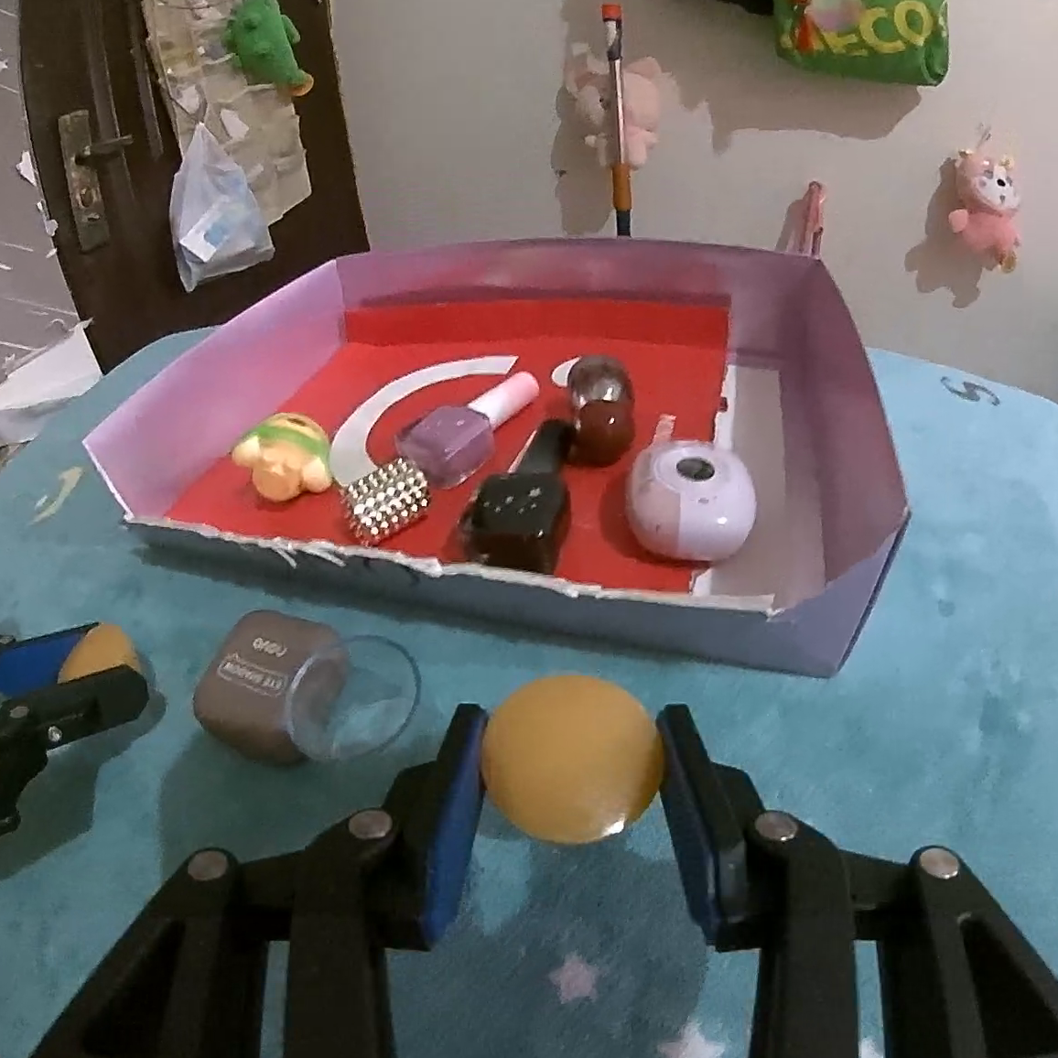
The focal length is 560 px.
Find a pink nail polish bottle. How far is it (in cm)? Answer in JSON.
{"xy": [448, 440], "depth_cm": 22.7}
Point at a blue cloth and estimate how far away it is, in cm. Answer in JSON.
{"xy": [1028, 705], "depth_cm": 14.0}
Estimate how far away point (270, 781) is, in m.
0.148
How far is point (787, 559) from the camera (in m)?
0.195
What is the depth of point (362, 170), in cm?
105.1
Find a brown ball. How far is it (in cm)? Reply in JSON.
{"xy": [606, 424], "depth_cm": 22.1}
